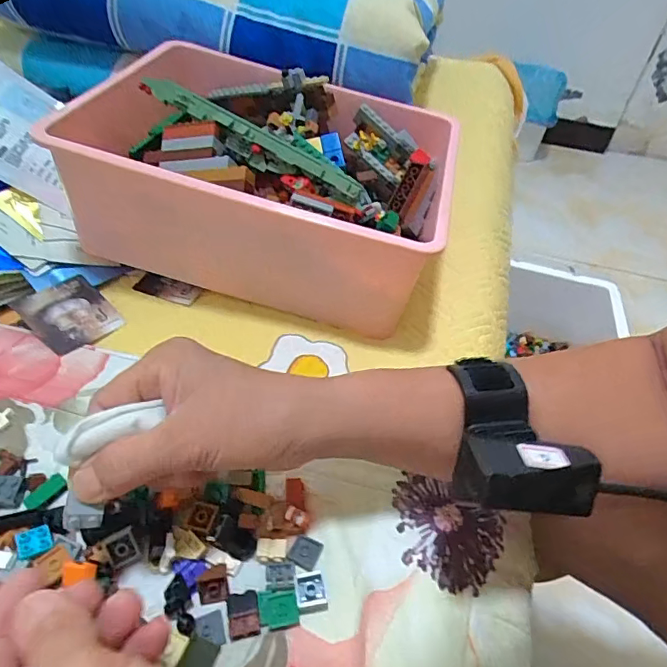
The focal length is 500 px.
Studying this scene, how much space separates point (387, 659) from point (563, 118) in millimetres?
1861

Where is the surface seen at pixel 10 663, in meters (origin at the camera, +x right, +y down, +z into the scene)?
(-0.115, 0.117, 0.177)

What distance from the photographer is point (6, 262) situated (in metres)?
0.40

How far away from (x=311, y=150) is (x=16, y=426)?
0.30m

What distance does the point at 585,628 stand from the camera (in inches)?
27.77

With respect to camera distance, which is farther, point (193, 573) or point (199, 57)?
point (199, 57)

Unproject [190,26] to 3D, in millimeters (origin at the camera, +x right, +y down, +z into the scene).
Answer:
(-152, -326, 527)

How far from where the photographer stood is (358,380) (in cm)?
26.5

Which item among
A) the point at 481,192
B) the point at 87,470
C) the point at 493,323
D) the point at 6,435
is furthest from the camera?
the point at 481,192

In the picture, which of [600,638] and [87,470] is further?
[600,638]

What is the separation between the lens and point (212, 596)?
0.874 ft

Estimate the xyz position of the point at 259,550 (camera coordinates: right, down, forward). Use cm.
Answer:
(-4.2, 12.2, 27.9)

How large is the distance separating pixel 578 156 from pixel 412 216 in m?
1.64

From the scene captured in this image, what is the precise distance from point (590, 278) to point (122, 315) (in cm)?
84.8

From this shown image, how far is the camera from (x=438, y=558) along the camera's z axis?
0.29m

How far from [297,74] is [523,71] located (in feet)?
4.23

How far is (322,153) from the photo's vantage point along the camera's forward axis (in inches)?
16.48

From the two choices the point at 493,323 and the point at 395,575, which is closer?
the point at 395,575

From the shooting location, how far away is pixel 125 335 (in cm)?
40.1

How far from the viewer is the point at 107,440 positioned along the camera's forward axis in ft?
0.78

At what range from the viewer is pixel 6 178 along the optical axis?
42.4cm

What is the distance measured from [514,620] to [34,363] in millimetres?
361

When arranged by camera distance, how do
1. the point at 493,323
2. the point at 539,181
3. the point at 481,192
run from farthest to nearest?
the point at 539,181 → the point at 481,192 → the point at 493,323
